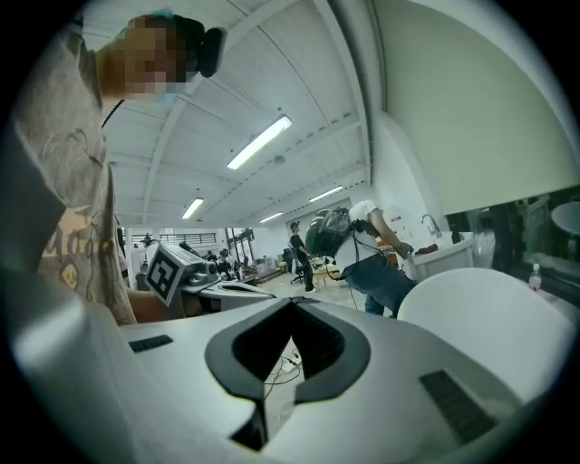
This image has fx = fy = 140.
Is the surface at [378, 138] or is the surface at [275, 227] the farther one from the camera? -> the surface at [275, 227]
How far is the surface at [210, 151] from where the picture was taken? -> The depth is 1.91 m.
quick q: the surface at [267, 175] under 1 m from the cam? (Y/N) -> N
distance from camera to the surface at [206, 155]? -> Approximately 1.95 m.
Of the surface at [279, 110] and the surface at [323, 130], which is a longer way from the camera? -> The surface at [323, 130], it's more distant.
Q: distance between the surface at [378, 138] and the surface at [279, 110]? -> approx 1.72 m
